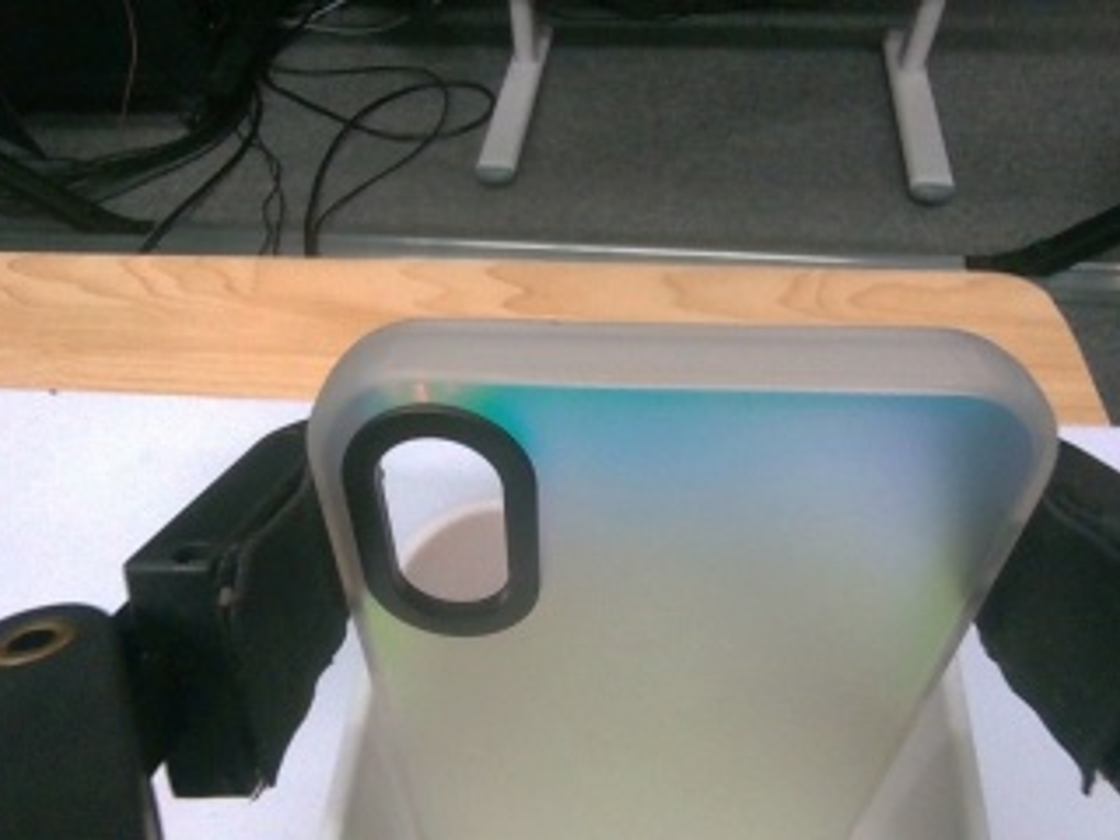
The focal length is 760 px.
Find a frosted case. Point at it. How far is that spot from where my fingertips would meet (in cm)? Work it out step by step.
Where the fingertips would meet: at (636, 462), depth: about 11.2 cm
Frosted case: at (694, 579), depth: about 7.6 cm
Forward = object depth - fingertip depth = 7.6 - 11.2 = -3.6 cm
Right of the fingertips: about 0.3 cm
Down from the fingertips: about 1.0 cm
Total distance = sqrt(forward^2 + right^2 + down^2) = sqrt((-3.6)^2 + 0.3^2 + 1.0^2) = 3.7 cm
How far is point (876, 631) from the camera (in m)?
0.080
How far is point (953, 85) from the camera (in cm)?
149.3
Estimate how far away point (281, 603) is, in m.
0.073
